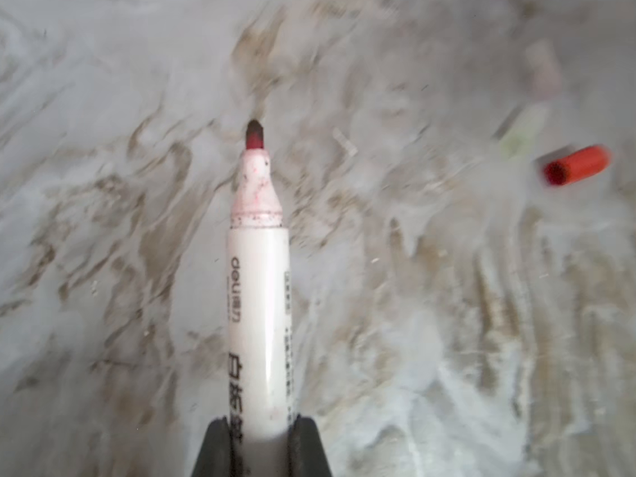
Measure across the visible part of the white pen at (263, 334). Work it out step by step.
Actual span ≈ 1.4 cm
Endpoints: (228, 335), (290, 334)
Span in pixels = √((290 − 228)² + (335 − 334)²) = 62 px
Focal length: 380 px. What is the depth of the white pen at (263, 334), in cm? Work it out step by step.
Distance from the camera = focal length × actual span ÷ span in pixels = 380 × 1.4 ÷ 62 = 8.6 cm
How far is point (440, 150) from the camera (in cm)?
22.5
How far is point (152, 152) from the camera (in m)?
0.182
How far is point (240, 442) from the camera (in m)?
0.084
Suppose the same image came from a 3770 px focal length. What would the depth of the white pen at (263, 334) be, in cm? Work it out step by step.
Distance from the camera = focal length × actual span ÷ span in pixels = 3770 × 1.4 ÷ 62 = 85.1 cm
